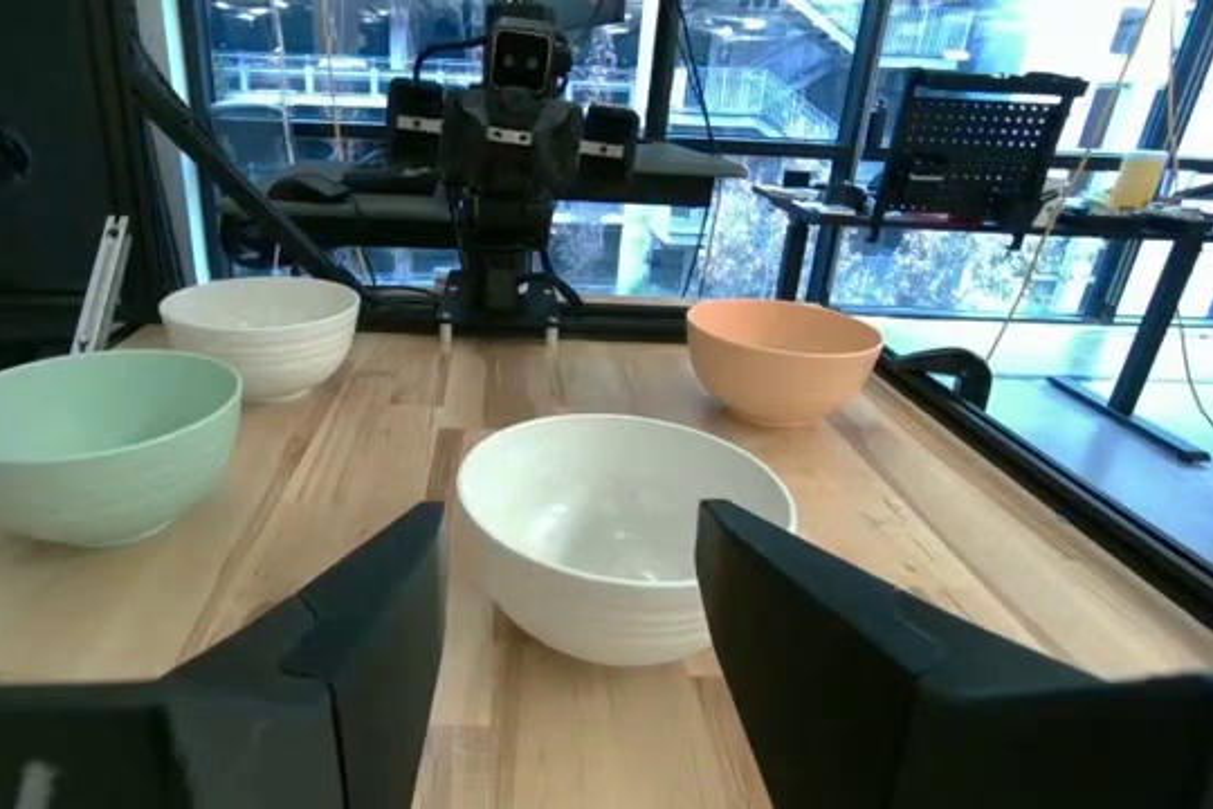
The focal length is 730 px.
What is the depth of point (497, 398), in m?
0.613
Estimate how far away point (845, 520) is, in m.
0.455
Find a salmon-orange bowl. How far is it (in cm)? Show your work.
Pixel: (785, 356)
Endpoints: (692, 364), (874, 364)
Size in the image = 874 − 692 = 182 px
True size ≈ 13.0 cm
Distance = focal length × true size / size in the image = 730 × 13.0 / 182 = 52.1 cm
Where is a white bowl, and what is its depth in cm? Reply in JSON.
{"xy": [623, 529], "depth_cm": 38.6}
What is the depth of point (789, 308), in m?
0.639
